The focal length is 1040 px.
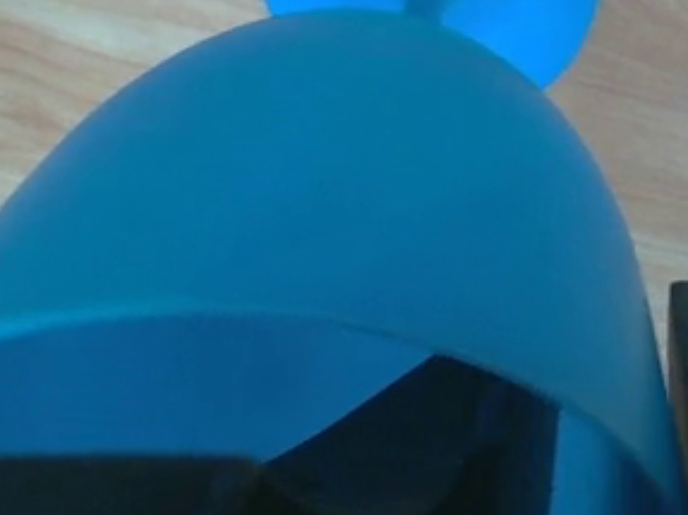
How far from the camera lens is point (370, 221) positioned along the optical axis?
91 mm

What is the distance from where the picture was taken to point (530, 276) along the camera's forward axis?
0.09m

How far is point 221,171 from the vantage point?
0.316 ft

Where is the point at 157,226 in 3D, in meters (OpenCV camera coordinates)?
(-0.014, -0.003, 0.090)

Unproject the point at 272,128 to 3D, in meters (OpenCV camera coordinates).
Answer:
(-0.006, -0.012, 0.102)

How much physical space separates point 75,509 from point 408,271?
52mm

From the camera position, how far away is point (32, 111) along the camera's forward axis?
0.881ft

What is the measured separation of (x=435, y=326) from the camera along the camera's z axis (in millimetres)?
83

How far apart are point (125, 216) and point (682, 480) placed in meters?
0.06

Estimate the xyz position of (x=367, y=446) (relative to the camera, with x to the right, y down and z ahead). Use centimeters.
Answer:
(0.2, 1.5, 8.7)

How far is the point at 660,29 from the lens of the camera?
229mm

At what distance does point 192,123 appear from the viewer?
104 mm

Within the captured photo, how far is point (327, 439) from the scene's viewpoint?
0.295 ft

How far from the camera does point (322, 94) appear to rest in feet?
0.35
